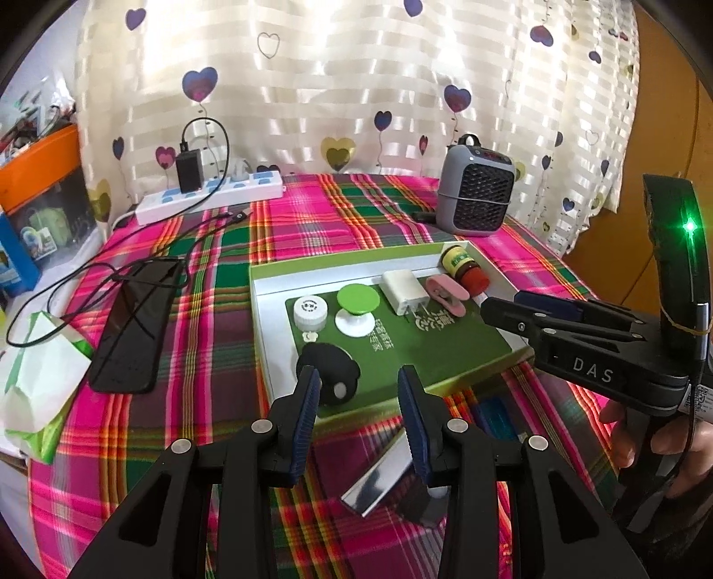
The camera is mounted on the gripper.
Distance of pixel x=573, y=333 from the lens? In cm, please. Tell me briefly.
Pixel x=573, y=333 sits 9.8 cm from the camera.

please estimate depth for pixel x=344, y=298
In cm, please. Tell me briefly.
The camera sees pixel x=344, y=298 at a depth of 21.1 cm.

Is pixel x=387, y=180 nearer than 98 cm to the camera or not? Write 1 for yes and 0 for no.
1

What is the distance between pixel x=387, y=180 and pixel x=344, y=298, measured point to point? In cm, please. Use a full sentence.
The vector from pixel x=387, y=180 to pixel x=344, y=298 has a length of 39.7 cm.

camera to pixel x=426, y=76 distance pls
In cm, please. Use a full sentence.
The distance from the camera to pixel x=426, y=76 comes out to 40.2 cm.

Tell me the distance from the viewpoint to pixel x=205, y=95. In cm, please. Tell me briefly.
From the lens, pixel x=205, y=95 is about 31.1 cm away.

